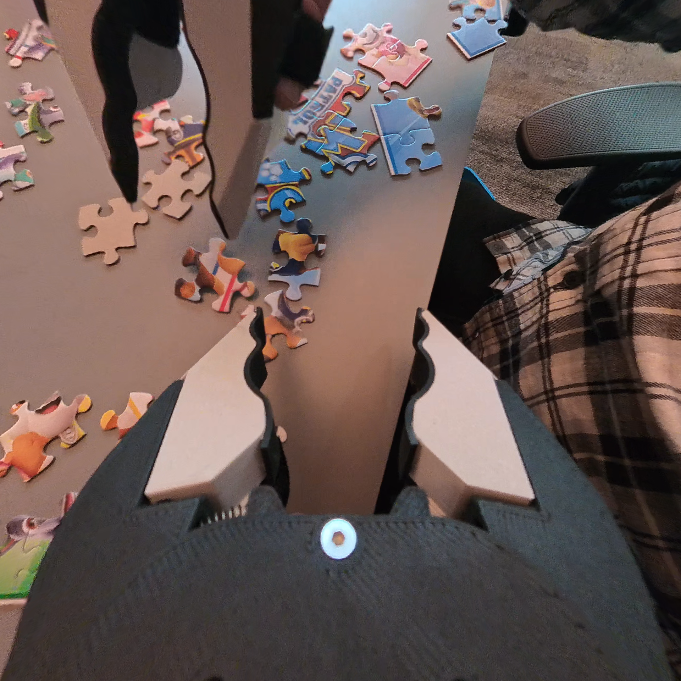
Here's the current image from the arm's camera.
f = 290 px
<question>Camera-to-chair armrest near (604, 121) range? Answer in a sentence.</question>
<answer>The distance between the lens and the chair armrest near (604, 121) is 32.4 centimeters.</answer>
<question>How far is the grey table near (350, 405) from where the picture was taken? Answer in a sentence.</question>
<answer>From the lens, the grey table near (350, 405) is about 16.8 centimeters away.</answer>
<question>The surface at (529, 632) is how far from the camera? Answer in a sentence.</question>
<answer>Relative to the camera, the surface at (529, 632) sits at a depth of 4.0 centimeters.</answer>
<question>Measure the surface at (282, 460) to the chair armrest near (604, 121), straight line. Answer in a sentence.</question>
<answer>The real-world distance between the surface at (282, 460) and the chair armrest near (604, 121) is approximately 48.6 centimeters.</answer>
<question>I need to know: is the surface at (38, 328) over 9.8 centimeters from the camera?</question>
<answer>Yes</answer>
